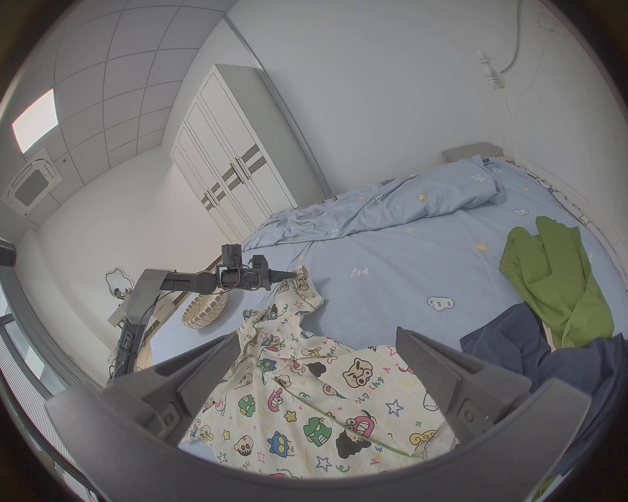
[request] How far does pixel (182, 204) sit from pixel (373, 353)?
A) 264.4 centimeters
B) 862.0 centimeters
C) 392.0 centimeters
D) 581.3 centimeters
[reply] C)
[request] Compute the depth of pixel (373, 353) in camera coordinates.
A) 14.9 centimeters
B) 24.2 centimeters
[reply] B)
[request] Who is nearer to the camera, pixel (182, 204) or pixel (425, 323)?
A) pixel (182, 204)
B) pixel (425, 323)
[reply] B)
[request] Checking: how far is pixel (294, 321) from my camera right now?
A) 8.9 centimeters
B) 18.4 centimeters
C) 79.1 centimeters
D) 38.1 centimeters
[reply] D)
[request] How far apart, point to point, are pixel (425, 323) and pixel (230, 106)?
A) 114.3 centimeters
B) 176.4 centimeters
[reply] B)
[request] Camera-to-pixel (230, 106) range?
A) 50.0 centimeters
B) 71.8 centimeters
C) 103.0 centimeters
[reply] C)
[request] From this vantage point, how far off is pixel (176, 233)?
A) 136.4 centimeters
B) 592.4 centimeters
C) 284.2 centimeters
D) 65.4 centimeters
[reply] C)
